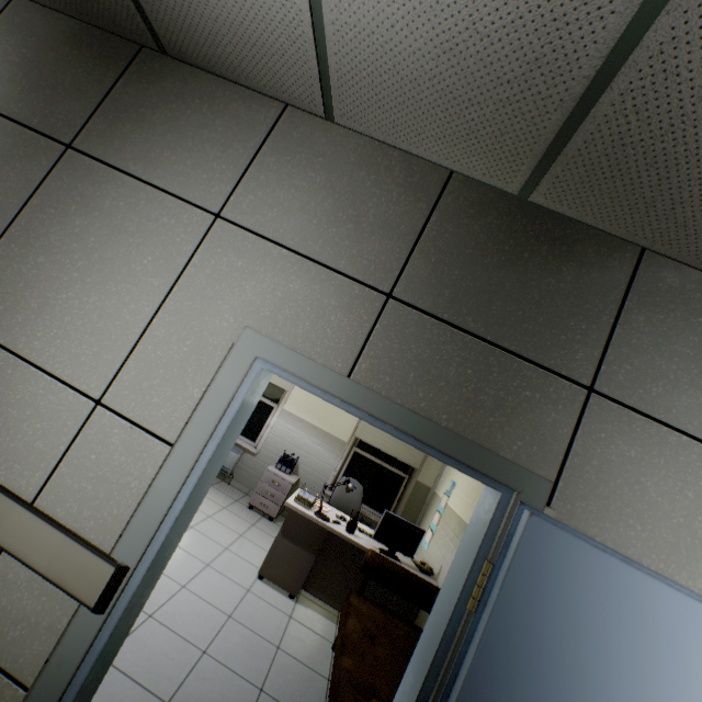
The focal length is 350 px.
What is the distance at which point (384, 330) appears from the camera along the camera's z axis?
1539 mm

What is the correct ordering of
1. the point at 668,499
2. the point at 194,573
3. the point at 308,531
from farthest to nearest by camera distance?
the point at 308,531, the point at 194,573, the point at 668,499

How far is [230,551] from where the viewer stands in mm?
4160

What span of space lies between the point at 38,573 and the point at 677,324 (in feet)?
9.07

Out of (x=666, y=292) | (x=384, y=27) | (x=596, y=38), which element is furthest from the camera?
(x=666, y=292)

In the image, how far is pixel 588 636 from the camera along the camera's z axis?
3.80 feet

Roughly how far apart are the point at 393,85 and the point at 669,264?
1.41 meters

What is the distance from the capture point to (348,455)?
6.34 m

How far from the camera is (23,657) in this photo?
1.34 m

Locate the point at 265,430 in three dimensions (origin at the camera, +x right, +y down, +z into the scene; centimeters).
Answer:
(-155, 145, 639)

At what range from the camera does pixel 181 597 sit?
305 centimetres

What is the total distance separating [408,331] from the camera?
1.53m

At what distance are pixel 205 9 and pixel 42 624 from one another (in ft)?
8.50

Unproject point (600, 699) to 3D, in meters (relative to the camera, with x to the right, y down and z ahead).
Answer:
(0.79, 1.11, 1.12)

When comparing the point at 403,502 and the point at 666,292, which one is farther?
the point at 403,502

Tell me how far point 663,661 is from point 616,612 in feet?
0.57

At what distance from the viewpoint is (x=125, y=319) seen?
1.60 metres

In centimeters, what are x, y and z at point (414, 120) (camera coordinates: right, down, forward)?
(27, -99, 150)

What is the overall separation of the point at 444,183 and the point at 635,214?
785 millimetres

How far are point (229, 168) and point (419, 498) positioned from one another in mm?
5804

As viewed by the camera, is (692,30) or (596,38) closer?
(692,30)

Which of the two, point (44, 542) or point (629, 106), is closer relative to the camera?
point (629, 106)

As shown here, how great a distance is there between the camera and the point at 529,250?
5.19ft
